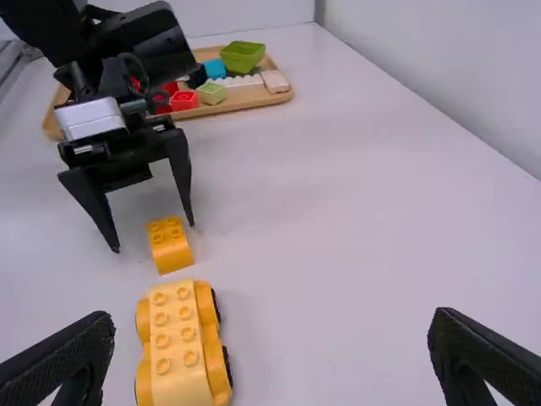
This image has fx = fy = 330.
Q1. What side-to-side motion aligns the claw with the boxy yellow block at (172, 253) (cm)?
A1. 8.9 cm left

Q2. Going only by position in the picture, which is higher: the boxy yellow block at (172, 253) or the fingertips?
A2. the boxy yellow block at (172, 253)

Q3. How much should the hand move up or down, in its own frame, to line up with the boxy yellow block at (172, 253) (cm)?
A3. 9.2 cm down

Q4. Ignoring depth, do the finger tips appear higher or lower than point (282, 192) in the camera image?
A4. lower

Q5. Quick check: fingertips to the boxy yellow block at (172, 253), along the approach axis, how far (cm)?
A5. around 17.4 cm

